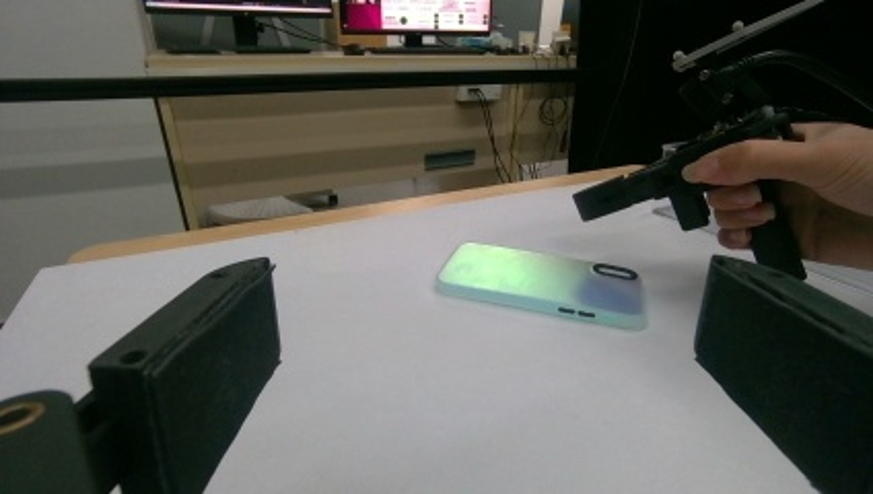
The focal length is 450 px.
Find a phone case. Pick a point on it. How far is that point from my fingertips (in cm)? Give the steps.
Where the fingertips would meet: pixel (475, 276), depth ≈ 11.4 cm
Phone case: pixel (565, 287), depth ≈ 32.1 cm
Forward = object depth − fingertip depth = 32.1 − 11.4 = 20.7 cm
Right of the fingertips ≈ 8.2 cm
Down from the fingertips ≈ 2.1 cm
Distance = √(forward² + right² + down²) = √(20.7² + 8.2² + 2.1²) = 22.4 cm
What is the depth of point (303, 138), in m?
1.423
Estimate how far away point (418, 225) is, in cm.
45.1
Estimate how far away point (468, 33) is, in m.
1.825
